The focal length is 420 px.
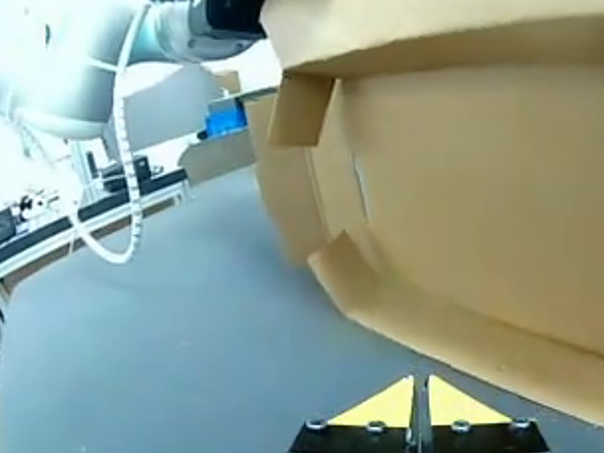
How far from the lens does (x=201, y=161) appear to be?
1.794 meters

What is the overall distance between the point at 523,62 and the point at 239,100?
7.216ft

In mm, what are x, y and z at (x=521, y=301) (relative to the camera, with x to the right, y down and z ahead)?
(108, 38, 186)

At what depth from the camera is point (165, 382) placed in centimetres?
24.0

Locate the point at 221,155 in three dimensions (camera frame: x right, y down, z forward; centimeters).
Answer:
(-37.4, -31.2, 186.0)

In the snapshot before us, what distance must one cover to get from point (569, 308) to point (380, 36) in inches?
5.84

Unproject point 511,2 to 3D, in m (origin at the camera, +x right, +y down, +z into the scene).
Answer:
(0.057, -0.067, 0.099)

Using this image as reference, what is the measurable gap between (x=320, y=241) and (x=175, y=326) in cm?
13.0

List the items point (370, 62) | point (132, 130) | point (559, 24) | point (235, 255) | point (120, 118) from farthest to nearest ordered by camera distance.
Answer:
point (132, 130) → point (235, 255) → point (120, 118) → point (370, 62) → point (559, 24)

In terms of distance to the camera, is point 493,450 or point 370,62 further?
point 370,62

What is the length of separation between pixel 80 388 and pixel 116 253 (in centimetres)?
30.6

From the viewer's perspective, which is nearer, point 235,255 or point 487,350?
point 487,350

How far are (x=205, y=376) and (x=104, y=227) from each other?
118.8 cm

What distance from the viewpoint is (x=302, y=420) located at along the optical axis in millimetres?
185

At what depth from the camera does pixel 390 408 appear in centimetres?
9.7

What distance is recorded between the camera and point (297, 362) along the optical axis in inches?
9.08

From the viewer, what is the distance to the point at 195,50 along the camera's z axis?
34.0 cm

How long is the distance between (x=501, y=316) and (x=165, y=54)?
1.253 ft

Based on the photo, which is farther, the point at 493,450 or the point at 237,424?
the point at 237,424

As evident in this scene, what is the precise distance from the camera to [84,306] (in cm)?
38.7

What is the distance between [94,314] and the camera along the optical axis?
0.362 m

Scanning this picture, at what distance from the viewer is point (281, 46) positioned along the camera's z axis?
0.216 meters

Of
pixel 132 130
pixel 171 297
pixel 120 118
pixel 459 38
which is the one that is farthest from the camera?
pixel 132 130
